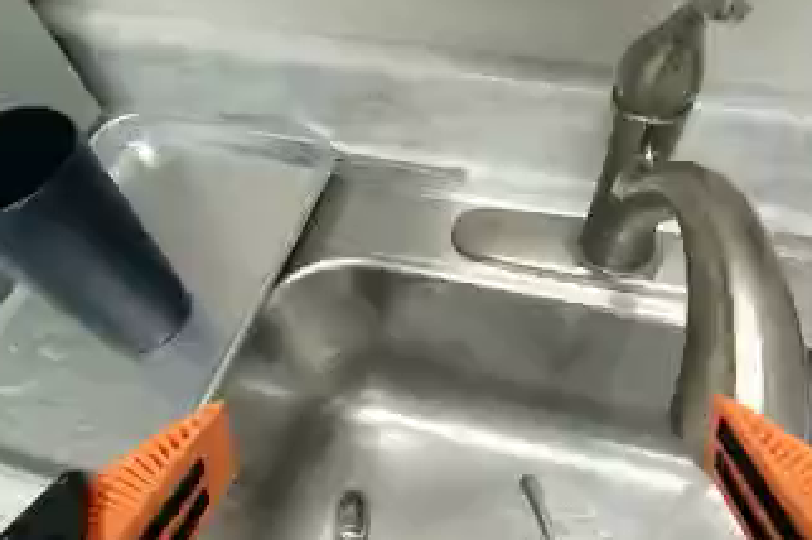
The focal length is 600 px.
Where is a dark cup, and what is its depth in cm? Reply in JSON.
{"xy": [13, 213], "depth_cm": 31.2}
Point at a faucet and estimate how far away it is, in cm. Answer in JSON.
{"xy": [747, 346], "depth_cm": 21.7}
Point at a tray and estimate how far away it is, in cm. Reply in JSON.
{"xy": [1, 379], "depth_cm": 44.0}
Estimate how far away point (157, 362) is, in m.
0.45
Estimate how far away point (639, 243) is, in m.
0.42
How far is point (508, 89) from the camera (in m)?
0.48
